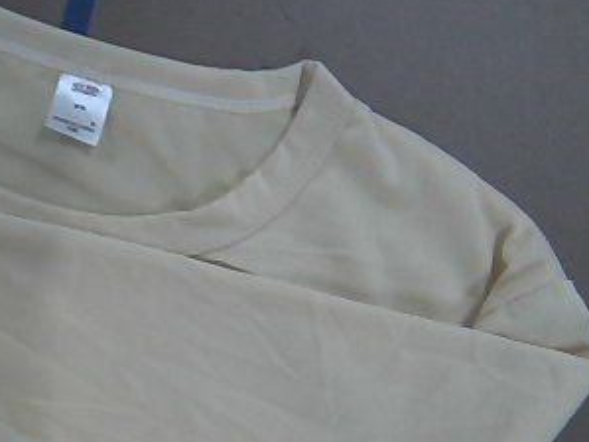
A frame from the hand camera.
What distance is the surface at <351, 261> from the camera at? Tell me briefly.
Depth: 35.8 cm.
the depth at the surface at <479, 265>? Tell me briefly.
The depth is 36.7 cm.
Can you tell if the surface at <75, 221> is more than 10 cm away from the camera? Yes or no?
yes
Compute the depth of the surface at <85, 22> in camera coordinates. Tell me briefly.
About 35.0 cm from the camera.
